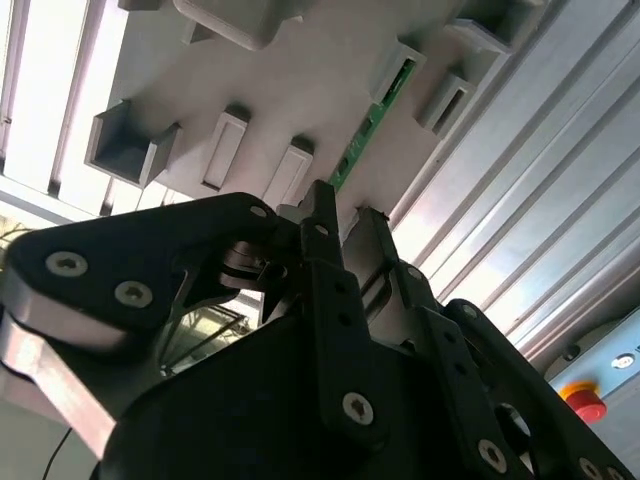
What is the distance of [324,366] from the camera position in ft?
0.231

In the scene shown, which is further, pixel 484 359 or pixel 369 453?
pixel 484 359

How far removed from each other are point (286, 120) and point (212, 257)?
0.577 feet

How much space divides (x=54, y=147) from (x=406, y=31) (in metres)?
0.253

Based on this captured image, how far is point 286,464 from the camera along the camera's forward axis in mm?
59

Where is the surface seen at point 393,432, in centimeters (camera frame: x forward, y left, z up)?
(7.1, -1.4, -3.6)

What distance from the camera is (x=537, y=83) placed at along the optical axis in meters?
0.253

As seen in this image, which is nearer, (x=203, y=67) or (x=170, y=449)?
(x=170, y=449)

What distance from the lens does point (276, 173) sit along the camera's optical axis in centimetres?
27.1

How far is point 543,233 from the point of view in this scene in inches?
12.23

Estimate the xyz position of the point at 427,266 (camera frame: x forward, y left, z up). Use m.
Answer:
(0.330, -0.091, -0.025)

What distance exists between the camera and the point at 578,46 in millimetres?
242

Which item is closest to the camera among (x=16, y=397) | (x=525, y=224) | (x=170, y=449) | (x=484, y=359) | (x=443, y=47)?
(x=170, y=449)

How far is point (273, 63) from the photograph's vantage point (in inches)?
9.56

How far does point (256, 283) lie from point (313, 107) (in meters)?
0.175

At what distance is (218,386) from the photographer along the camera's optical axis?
0.066m

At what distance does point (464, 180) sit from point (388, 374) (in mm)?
235

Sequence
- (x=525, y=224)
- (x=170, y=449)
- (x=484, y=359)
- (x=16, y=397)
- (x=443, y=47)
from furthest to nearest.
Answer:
1. (x=525, y=224)
2. (x=443, y=47)
3. (x=484, y=359)
4. (x=16, y=397)
5. (x=170, y=449)

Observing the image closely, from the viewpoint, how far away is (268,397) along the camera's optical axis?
0.068 meters

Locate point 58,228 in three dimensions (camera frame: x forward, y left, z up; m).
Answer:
(0.077, 0.051, 0.002)

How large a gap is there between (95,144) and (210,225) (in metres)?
0.177

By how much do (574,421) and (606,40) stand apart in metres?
0.249

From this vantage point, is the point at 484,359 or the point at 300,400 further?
the point at 484,359
